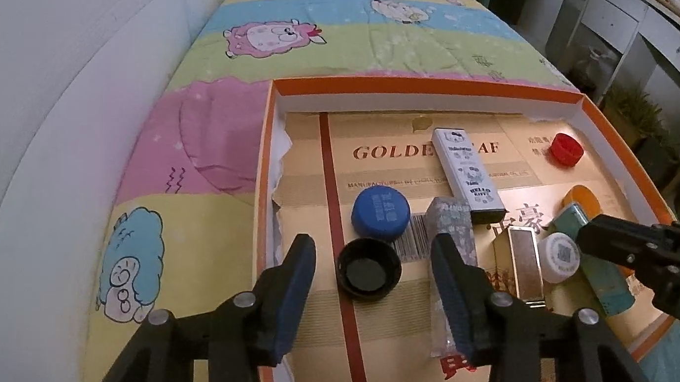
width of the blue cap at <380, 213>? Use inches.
1.1 inches
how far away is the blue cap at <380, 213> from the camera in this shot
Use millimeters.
148 millimeters
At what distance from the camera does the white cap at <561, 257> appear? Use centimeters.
14.5 centimeters
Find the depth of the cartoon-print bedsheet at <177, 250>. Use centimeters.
13.6 centimeters
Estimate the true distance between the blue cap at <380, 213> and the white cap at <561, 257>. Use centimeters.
10.9 centimeters
